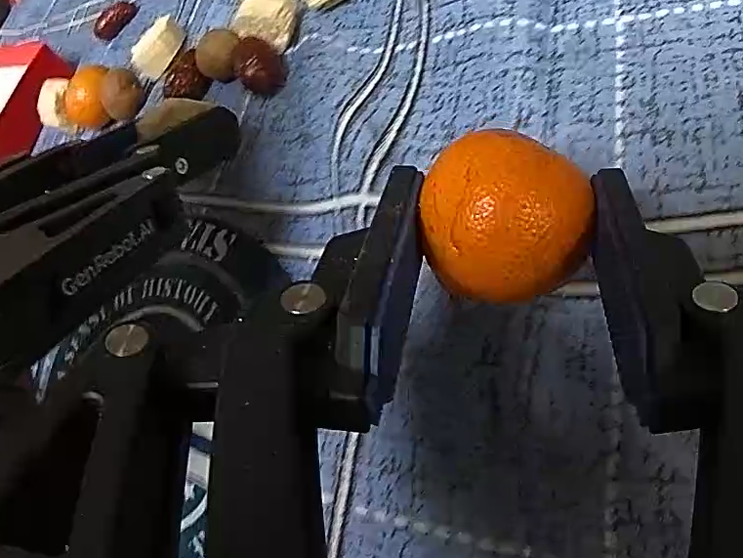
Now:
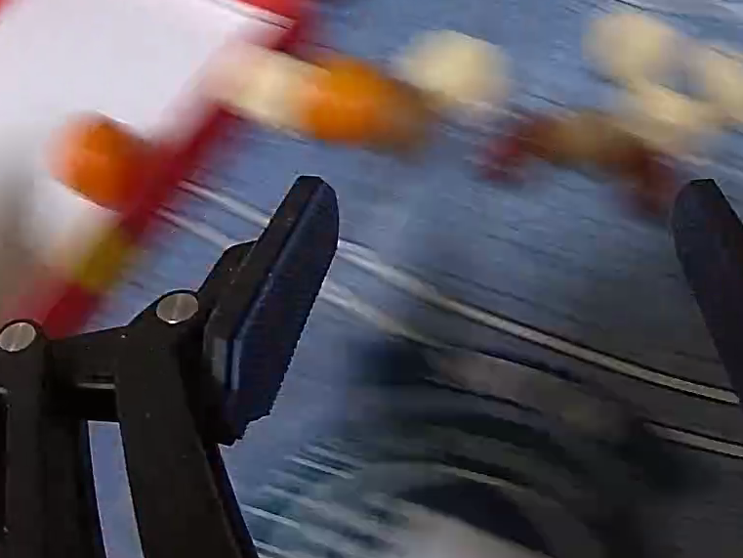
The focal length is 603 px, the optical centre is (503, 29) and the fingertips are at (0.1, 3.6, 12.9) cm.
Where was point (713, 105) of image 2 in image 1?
out of view
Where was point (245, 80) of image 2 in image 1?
[41, 107]
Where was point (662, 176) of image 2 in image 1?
[269, 59]
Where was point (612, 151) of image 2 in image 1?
[237, 54]
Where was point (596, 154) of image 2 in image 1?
[227, 61]
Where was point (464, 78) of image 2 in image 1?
[151, 45]
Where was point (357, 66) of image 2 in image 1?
[93, 68]
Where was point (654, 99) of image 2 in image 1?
[260, 6]
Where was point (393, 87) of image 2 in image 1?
[118, 72]
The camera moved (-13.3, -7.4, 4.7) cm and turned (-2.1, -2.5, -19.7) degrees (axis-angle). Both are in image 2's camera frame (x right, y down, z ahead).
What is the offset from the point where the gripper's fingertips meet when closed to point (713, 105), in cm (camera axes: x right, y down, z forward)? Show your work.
Same point in image 1: out of view, so can't triangulate
Estimated depth: about 18.9 cm
Right of the camera: about 6.9 cm
Down from the camera: about 2.5 cm
From the fingertips = (right, down, depth) - fingertips = (6.9, 2.5, 18.9) - (0.1, 3.6, 12.9) = (6.8, -1.1, 6.0) cm
If I closed now, would that point be between the fingertips? no
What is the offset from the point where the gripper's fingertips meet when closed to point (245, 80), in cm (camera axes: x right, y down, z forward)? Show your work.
Same point in image 1: (41, 107)
Lens distortion: too large to triangulate
Estimated depth: about 21.8 cm
Right of the camera: about -10.0 cm
Down from the camera: about 2.0 cm
From the fingertips = (right, down, depth) - fingertips = (-10.0, 2.0, 21.8) - (0.1, 3.6, 12.9) = (-10.1, -1.6, 8.9) cm
If I closed now, would that point be between the fingertips? no
